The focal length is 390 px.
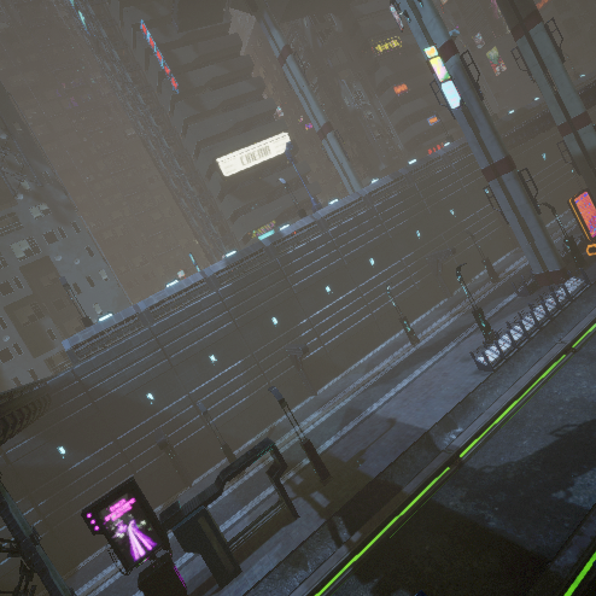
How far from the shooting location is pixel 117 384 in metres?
27.9

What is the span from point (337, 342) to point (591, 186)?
84.1ft

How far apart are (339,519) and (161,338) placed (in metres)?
18.5

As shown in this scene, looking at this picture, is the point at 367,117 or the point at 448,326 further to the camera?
the point at 367,117

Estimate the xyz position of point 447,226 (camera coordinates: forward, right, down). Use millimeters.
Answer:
(42389, 15940, -7765)

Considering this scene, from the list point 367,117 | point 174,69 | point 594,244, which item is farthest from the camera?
point 367,117

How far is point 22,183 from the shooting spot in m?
39.3

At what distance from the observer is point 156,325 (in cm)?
2946

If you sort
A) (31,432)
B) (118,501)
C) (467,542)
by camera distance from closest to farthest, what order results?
(467,542)
(118,501)
(31,432)

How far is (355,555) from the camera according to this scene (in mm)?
16138

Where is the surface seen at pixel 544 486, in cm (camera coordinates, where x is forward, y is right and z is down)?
(1523, 933, 717)

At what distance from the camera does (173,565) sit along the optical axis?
1703 centimetres

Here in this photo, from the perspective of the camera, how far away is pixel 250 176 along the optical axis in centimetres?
4724

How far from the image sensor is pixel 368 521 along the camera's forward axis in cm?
1691

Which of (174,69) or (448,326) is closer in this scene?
(448,326)

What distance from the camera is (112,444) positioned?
27.4 meters

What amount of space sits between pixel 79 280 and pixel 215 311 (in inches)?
755

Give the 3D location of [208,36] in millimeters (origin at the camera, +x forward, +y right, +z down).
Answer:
(48011, -11475, -33067)

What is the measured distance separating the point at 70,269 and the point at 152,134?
21.0 meters

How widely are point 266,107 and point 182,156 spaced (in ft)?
39.9

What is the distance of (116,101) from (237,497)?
234 ft

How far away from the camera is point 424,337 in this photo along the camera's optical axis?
3335 centimetres

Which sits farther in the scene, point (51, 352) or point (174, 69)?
point (174, 69)
